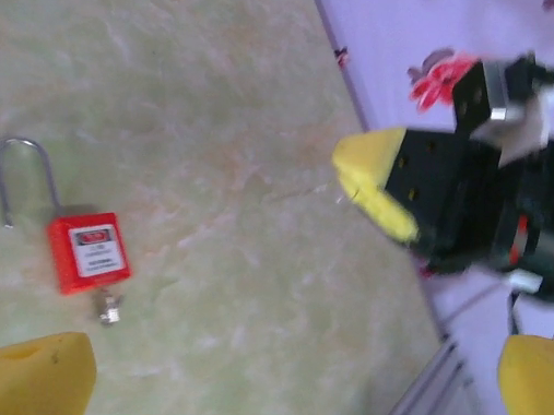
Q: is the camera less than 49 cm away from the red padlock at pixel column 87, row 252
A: Yes
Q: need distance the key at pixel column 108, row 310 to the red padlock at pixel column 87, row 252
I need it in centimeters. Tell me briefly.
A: About 4.4 cm, straight-line.
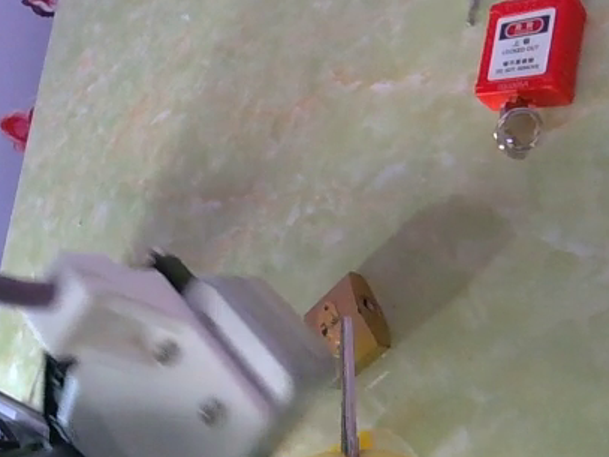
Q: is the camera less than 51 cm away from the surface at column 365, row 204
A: Yes
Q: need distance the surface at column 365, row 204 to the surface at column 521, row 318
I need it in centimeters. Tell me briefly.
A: About 11.0 cm, straight-line.
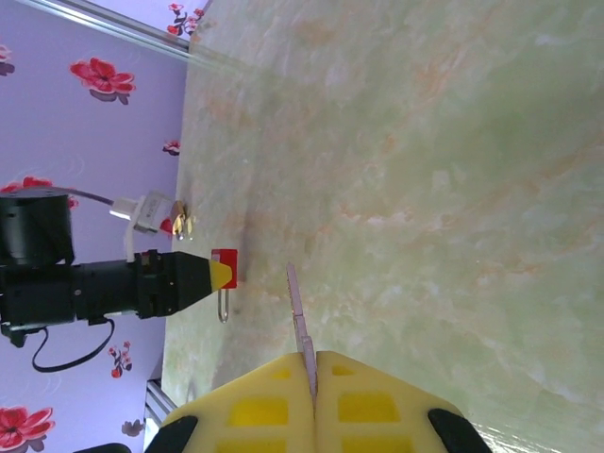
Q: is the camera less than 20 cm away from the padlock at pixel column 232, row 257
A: No
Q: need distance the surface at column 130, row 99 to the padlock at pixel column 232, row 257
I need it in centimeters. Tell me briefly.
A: About 54.1 cm, straight-line.
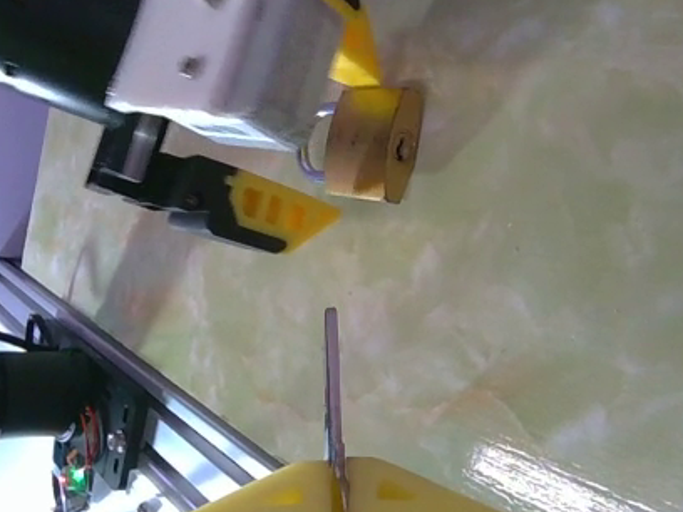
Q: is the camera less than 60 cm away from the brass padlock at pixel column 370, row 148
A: Yes
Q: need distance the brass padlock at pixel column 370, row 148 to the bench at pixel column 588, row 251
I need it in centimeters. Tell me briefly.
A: About 9.2 cm, straight-line.
